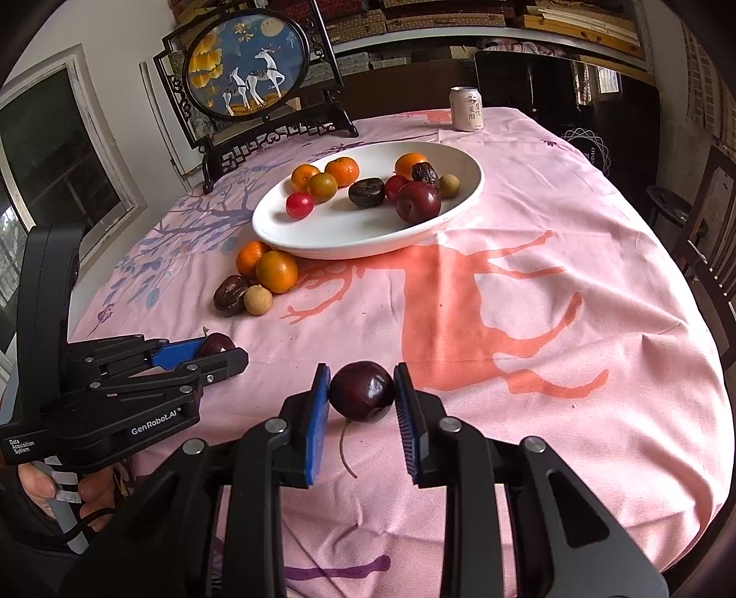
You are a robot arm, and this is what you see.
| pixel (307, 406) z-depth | 8.7 centimetres |
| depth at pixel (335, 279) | 23.5 centimetres |
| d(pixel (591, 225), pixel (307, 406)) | 28.2 centimetres |
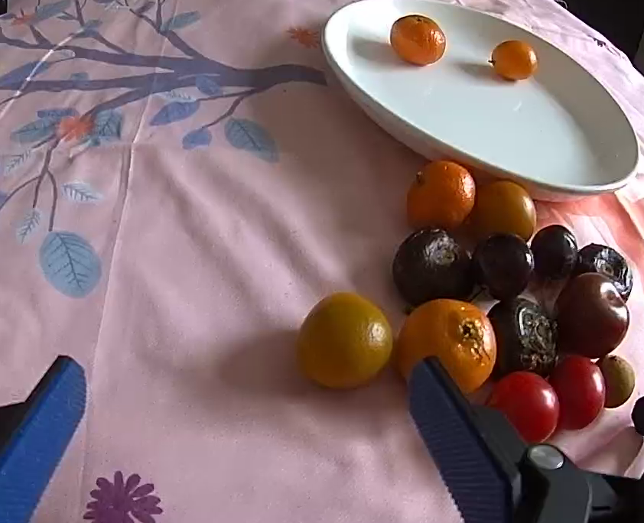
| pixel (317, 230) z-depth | 23.2 centimetres |
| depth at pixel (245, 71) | 31.3 centimetres |
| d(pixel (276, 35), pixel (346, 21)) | 5.9 centimetres |
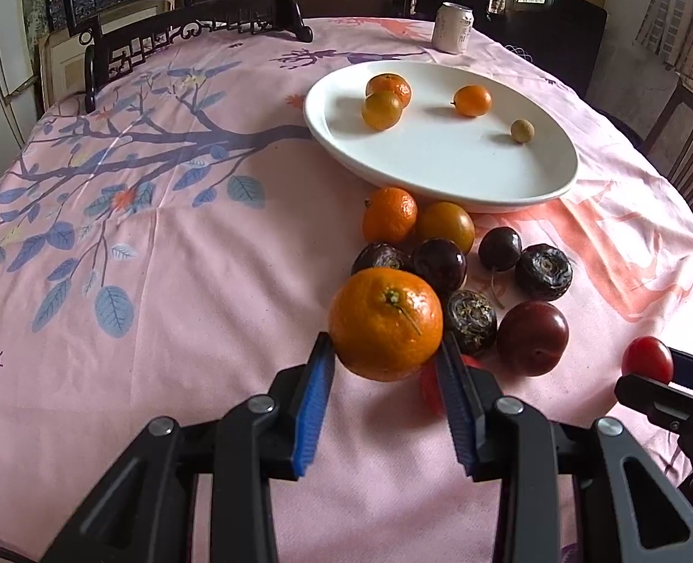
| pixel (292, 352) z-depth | 17.4 centimetres |
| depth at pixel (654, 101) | 85.5 centimetres |
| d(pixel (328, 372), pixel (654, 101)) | 170.2 centimetres |
